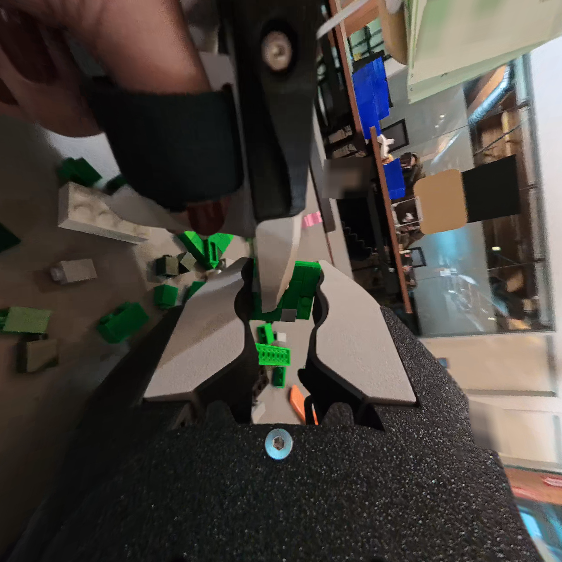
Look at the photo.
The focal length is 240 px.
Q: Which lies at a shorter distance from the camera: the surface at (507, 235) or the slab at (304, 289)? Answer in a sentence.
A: I'd say the slab at (304, 289).
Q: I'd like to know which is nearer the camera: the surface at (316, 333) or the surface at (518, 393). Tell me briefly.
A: The surface at (316, 333), I think.
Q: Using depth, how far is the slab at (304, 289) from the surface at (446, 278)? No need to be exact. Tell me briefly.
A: Straight line: 4078 millimetres.
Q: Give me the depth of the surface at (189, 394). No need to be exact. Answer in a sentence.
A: I'd say 62 millimetres.
